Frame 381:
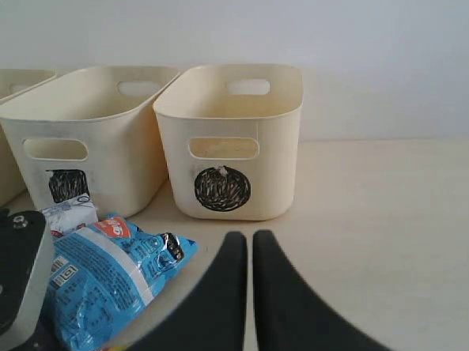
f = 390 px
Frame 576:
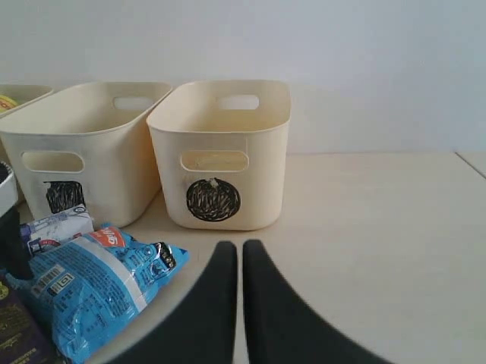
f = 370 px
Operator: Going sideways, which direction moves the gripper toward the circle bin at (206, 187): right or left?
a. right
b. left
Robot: b
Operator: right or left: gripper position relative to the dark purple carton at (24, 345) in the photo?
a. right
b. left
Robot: a
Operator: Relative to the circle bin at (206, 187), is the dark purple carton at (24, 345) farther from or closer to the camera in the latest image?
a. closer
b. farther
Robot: a
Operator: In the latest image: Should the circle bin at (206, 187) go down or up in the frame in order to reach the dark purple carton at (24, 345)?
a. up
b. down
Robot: b
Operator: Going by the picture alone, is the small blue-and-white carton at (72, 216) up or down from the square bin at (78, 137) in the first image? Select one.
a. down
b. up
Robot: a
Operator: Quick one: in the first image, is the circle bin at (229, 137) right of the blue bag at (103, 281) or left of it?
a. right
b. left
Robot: a
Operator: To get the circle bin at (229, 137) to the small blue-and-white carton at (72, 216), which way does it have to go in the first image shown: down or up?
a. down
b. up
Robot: a
